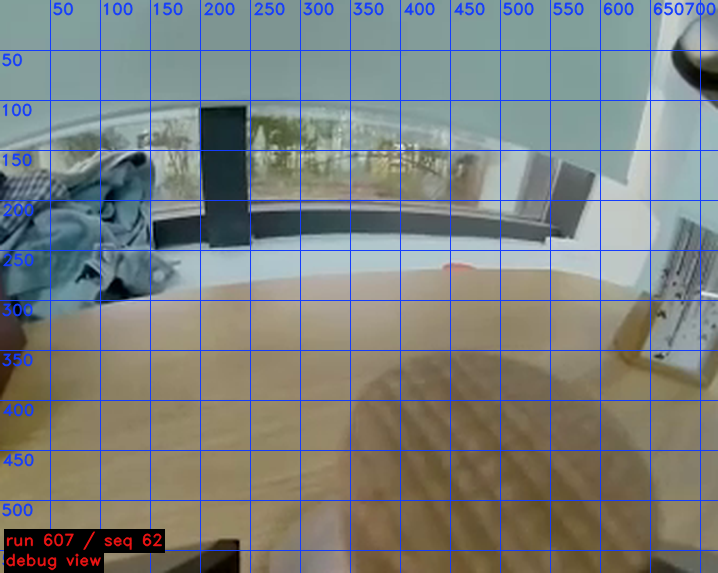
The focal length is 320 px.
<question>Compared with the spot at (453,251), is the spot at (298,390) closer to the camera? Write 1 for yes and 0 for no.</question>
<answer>1</answer>
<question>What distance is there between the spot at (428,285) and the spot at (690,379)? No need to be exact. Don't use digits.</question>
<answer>Twenty-nine centimetres.</answer>
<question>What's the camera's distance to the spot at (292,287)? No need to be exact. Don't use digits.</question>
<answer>Thirty-one centimetres.</answer>
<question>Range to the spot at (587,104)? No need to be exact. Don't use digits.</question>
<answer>Sixty-one centimetres.</answer>
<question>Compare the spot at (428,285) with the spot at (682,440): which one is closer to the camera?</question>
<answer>The spot at (682,440).</answer>
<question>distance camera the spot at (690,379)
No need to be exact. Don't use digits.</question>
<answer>Twenty-one centimetres.</answer>
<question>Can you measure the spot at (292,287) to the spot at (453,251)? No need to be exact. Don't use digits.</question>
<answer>Fifty centimetres.</answer>
